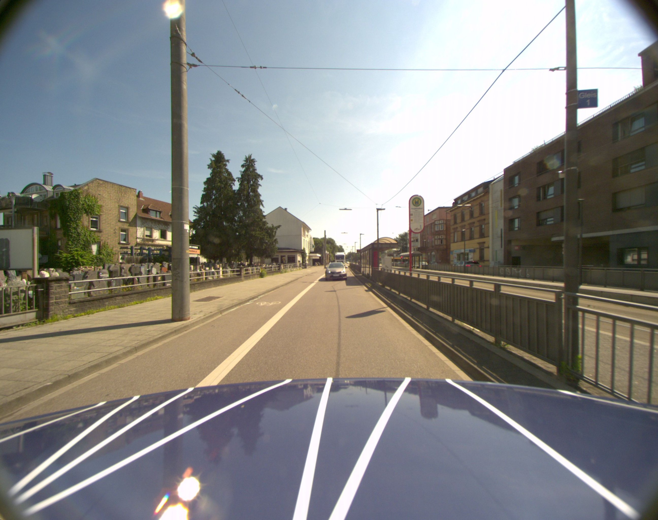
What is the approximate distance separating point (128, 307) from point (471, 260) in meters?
46.6

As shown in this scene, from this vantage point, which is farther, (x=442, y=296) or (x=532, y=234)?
(x=532, y=234)

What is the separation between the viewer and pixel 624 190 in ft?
61.3

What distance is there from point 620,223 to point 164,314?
3099 centimetres

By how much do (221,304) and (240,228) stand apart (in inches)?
808

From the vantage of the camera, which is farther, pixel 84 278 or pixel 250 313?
pixel 84 278

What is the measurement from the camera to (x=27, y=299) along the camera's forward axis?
4.93 m

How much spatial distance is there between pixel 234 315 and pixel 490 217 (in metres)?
41.0

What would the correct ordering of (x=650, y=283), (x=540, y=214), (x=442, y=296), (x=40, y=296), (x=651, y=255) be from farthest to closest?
(x=540, y=214) > (x=651, y=255) > (x=650, y=283) > (x=40, y=296) > (x=442, y=296)

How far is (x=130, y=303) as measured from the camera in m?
7.38

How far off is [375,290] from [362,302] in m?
2.73

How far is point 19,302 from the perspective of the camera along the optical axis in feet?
15.8

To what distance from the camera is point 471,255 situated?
136 feet

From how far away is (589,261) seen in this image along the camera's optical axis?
85.1 ft

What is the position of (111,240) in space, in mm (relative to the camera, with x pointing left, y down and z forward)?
(28982, -2961, 30586)

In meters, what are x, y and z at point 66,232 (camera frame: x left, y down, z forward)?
(30.02, -3.43, 26.27)

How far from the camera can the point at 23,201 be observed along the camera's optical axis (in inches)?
1024

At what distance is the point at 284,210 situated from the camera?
2068 inches

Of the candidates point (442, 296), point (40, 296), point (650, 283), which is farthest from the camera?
point (650, 283)

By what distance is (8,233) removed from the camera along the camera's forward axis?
84.4 ft

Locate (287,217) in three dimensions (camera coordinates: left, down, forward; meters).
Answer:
(9.49, -10.03, 51.58)

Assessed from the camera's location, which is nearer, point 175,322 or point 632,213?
point 175,322

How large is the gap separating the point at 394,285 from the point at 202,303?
7637 mm
